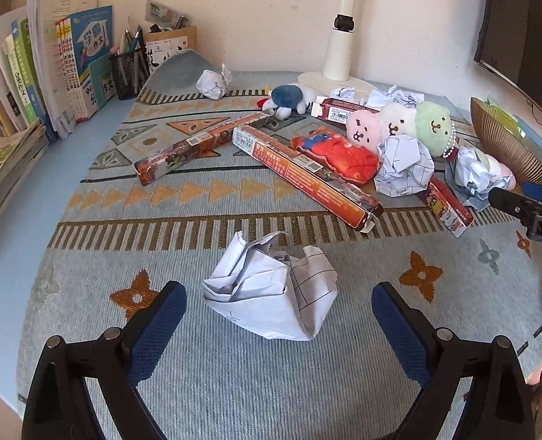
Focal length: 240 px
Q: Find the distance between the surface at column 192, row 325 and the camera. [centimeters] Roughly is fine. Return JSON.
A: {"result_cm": 13}
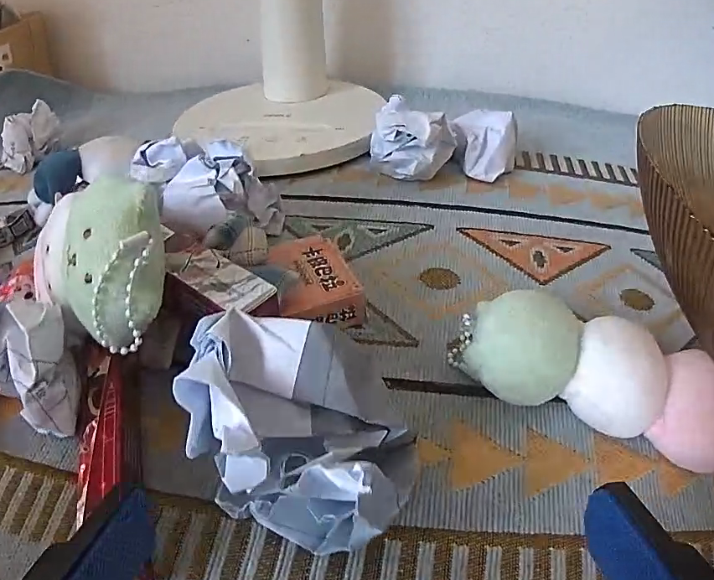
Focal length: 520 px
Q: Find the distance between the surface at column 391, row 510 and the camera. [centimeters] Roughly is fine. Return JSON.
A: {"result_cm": 13}
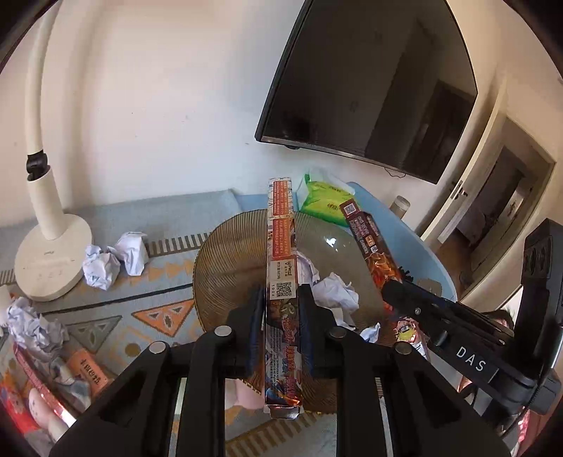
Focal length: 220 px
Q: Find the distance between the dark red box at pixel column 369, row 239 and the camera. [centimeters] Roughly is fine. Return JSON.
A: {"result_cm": 18}
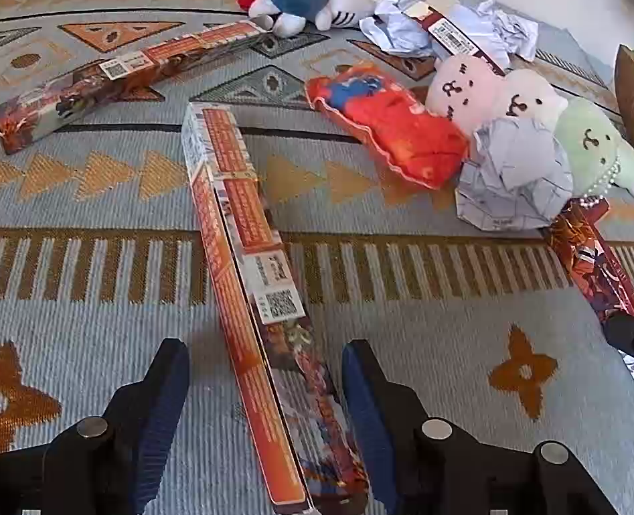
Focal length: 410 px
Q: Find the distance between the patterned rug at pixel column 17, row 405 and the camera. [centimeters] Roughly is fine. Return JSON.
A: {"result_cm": 10}
